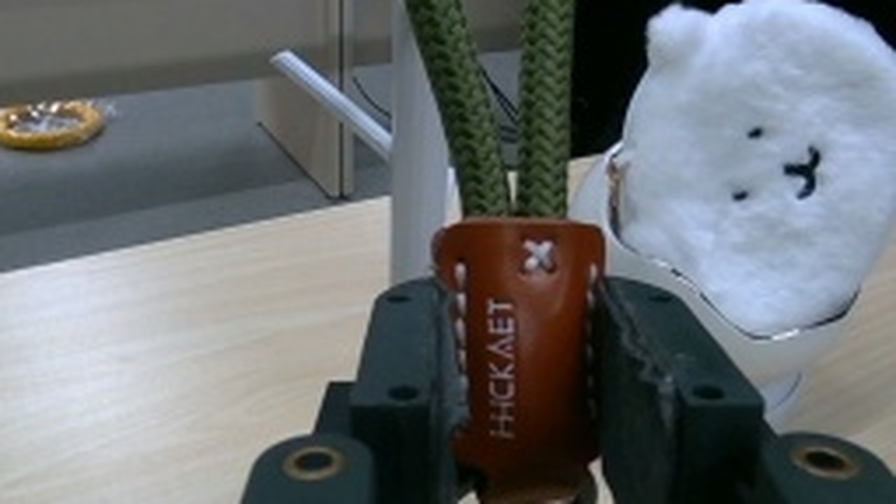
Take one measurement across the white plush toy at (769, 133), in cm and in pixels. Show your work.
Physical span ≈ 13.6 cm
Opposite edges: (724, 316), (803, 1)
Span in pixels = √((803 - 724)² + (316 - 1)²) = 325 px
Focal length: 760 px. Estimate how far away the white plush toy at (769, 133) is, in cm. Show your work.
Distance from the camera = focal length · physical span / span in pixels = 760 · 13.6 / 325 = 31.8 cm
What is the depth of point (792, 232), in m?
0.326
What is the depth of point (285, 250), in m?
0.465
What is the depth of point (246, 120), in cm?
224.4
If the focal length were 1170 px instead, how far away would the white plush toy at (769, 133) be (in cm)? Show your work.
Distance from the camera = focal length · physical span / span in pixels = 1170 · 13.6 / 325 = 49.0 cm
